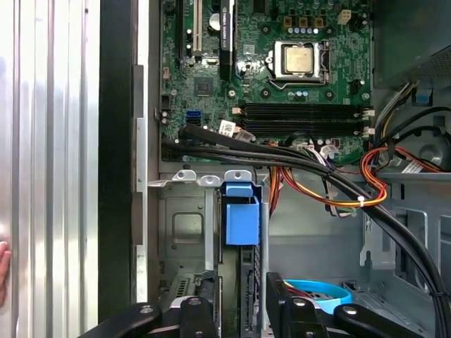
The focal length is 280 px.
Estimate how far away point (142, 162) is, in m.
0.166
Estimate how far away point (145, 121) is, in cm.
16.6
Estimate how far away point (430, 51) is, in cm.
24.6
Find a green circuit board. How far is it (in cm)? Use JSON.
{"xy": [193, 86], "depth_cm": 31.7}
